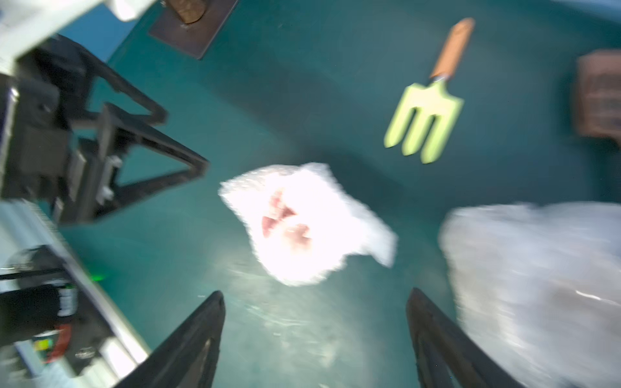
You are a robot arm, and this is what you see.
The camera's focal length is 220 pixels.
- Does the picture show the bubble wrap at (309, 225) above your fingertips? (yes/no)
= yes
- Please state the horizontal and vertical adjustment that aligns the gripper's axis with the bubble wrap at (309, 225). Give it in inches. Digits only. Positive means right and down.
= [-0.1, 1.6]
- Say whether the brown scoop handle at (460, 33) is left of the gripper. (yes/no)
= no
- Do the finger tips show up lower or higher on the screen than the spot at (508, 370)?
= higher
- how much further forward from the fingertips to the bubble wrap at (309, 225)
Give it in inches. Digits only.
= 4.5
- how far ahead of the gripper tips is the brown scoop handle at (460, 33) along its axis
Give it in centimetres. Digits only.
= 31.0
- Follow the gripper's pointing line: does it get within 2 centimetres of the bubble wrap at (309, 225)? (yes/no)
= no
